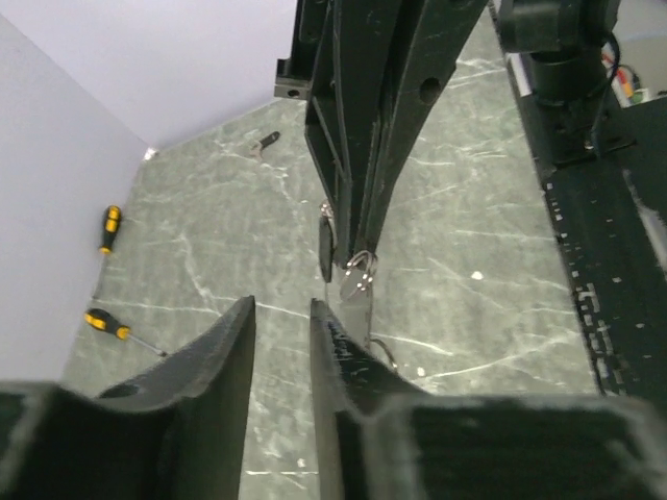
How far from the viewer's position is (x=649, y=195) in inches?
15.81

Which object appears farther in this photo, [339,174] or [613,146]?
[613,146]

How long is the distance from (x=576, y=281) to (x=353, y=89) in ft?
1.026

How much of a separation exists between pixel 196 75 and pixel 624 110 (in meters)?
0.671

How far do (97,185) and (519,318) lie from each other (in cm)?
75.8

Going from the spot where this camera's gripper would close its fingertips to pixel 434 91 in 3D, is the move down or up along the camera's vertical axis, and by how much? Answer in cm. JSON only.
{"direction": "up", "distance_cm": 7.9}

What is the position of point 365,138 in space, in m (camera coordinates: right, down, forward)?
(0.012, -0.044, 0.179)

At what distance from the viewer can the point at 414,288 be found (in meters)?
0.466

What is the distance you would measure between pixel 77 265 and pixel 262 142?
382 millimetres

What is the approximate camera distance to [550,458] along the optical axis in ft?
0.105

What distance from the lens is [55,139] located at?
0.757m

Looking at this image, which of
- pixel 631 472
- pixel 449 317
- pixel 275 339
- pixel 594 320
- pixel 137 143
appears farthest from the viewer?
pixel 137 143

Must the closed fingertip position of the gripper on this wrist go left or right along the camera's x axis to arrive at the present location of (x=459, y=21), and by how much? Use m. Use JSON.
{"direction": "right", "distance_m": 0.059}

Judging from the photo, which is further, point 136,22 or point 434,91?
point 136,22

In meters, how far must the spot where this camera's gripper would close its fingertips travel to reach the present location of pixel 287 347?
0.363

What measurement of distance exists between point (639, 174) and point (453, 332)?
0.703 feet

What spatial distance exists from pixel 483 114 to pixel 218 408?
1.751 feet

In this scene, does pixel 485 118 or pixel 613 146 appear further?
pixel 485 118

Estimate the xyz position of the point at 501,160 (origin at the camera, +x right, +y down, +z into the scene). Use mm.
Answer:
(180, -96, 496)

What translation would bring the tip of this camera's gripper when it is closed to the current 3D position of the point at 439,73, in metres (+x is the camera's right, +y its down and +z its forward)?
(0.056, -0.084, 0.021)

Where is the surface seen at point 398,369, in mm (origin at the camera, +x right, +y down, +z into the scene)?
(60, 112, 427)

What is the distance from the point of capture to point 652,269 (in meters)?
0.371

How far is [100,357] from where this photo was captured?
0.648 meters

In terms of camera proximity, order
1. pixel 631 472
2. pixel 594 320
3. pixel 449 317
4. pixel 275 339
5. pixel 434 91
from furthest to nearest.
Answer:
pixel 275 339, pixel 449 317, pixel 594 320, pixel 434 91, pixel 631 472

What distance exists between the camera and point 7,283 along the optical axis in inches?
24.82

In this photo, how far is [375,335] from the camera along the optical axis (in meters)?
0.457

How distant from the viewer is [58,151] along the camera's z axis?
75.7 cm
